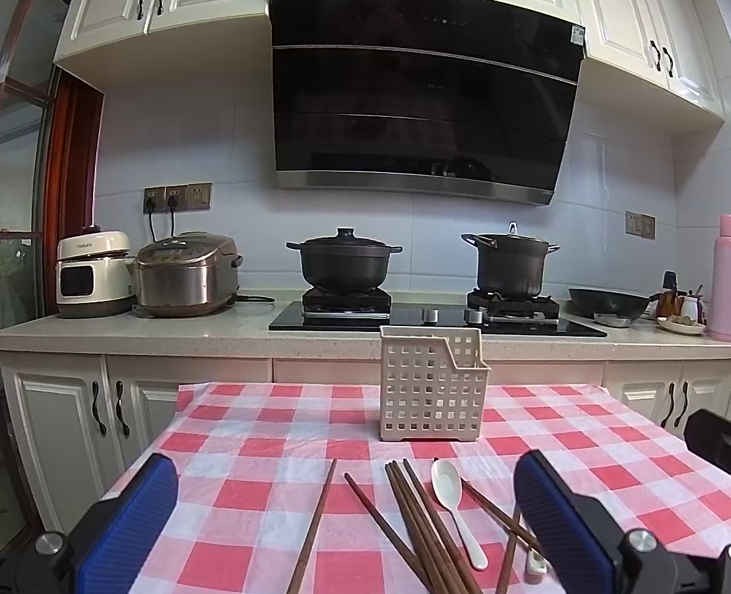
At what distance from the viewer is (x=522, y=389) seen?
764mm

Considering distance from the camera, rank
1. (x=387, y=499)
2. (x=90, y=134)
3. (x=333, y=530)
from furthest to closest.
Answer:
(x=90, y=134) → (x=387, y=499) → (x=333, y=530)

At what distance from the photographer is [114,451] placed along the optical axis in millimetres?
772

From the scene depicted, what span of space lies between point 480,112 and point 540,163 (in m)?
0.267

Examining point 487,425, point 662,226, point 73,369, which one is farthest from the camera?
point 662,226

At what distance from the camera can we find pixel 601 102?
4.228 ft

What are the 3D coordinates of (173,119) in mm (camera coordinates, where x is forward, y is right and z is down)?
(1255, -676, -660)

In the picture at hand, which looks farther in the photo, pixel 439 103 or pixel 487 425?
pixel 439 103

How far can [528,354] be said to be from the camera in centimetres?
78.6

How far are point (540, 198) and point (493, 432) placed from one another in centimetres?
98.2

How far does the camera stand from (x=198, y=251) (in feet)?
3.165

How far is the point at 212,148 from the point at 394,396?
3.745ft

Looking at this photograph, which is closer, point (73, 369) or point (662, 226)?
point (73, 369)

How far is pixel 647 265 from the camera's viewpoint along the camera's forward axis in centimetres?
141.9

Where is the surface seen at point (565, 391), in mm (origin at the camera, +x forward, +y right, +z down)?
(755, 417, 185)

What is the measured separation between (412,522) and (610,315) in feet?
3.426

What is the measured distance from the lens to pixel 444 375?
20.69 inches

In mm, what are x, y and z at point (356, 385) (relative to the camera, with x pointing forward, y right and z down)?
(781, -17, 171)

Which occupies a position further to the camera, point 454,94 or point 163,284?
point 454,94

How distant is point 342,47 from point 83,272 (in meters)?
0.933

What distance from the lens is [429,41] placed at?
97.1 centimetres

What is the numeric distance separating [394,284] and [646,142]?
129.9cm

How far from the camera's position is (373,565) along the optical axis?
0.287 m
